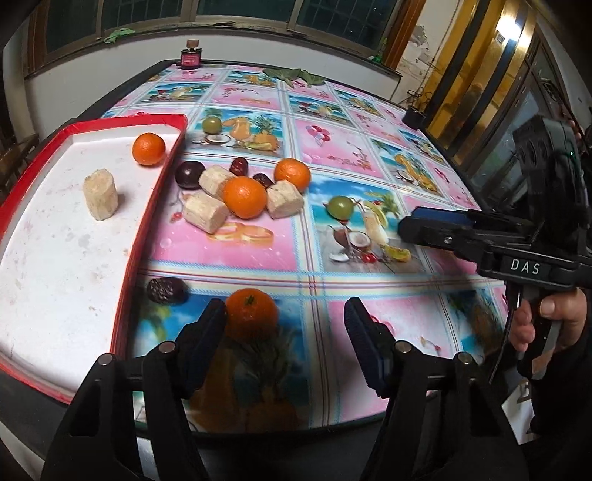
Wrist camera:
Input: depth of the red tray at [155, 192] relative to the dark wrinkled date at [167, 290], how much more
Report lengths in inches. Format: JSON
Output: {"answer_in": 1.0}
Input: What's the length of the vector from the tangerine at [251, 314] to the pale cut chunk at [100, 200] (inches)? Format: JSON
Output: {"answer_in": 5.7}
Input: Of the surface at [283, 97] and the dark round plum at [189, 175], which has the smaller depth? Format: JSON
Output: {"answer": "dark round plum at [189, 175]"}
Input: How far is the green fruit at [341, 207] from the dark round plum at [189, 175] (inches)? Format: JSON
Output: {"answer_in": 5.7}
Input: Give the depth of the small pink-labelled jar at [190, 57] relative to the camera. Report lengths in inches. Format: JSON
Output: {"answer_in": 16.6}
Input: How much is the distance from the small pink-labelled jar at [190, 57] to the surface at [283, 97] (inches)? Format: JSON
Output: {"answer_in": 12.6}
